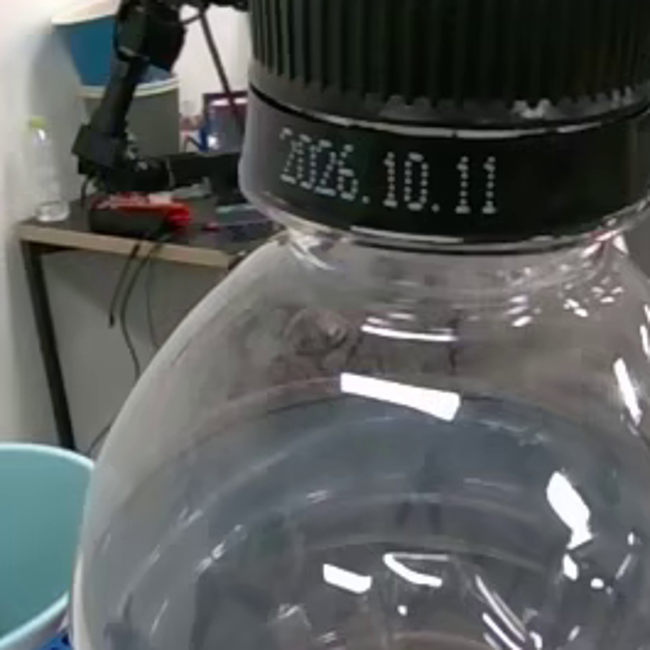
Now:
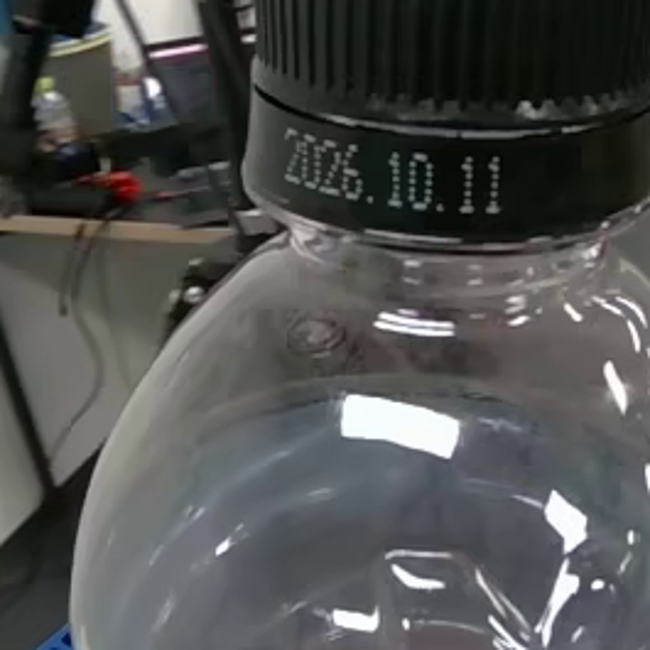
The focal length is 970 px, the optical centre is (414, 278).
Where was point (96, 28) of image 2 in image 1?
[174, 71]
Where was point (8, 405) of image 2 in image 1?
[50, 408]
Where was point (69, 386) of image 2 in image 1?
[107, 398]
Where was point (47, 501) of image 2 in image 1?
hidden
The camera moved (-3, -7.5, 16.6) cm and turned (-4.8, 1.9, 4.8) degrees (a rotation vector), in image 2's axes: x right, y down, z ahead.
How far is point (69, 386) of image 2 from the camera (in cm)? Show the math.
Match in image 1: (107, 398)
Lens distortion: small
Corrected for the turn = (107, 398) rotated by (4.8, -1.9, -4.8) degrees = (82, 344)
Shift in y = 344 - 386 = -42 px
Pixels from centre = 344 - 278 = 66 px
Depth = (focal length × move down - pixels from centre × move ahead) / shift = (970 × (-7.5) - 66 × 16.6) / (-42) = (-7275 - 1095.6) / (-42) = -8370.6 / (-42) = 199.3 cm
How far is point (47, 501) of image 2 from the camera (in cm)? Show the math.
Match in image 1: hidden, so can't triangulate
Depth by eye ≈ 194.7 cm
